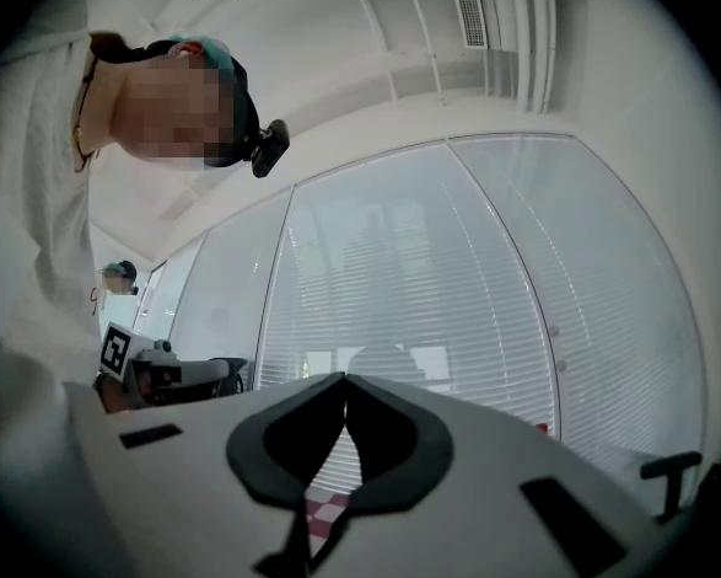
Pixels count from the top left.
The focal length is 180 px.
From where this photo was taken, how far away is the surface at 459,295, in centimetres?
It's 59.8 centimetres away.

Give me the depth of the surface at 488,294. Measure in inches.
That's 22.2 inches.

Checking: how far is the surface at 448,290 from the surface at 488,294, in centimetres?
13.6 centimetres or so.

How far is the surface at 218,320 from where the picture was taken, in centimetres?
Depth: 90.6 centimetres.

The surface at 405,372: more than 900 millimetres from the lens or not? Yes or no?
No

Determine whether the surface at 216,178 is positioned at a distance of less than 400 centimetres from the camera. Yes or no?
Yes

